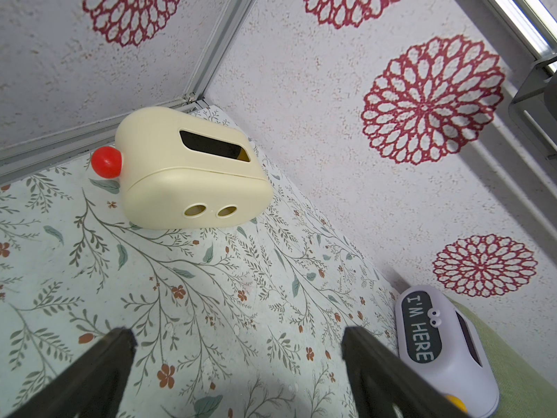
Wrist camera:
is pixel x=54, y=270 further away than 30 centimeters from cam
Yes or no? No.
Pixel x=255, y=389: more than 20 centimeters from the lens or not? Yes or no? Yes.
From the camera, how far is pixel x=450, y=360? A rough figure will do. That's 42 centimeters.
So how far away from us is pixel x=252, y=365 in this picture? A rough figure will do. Somewhere near 27 centimeters.
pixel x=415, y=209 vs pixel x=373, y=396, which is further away The more distant is pixel x=415, y=209.
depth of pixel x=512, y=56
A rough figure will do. It's about 42 centimeters away.
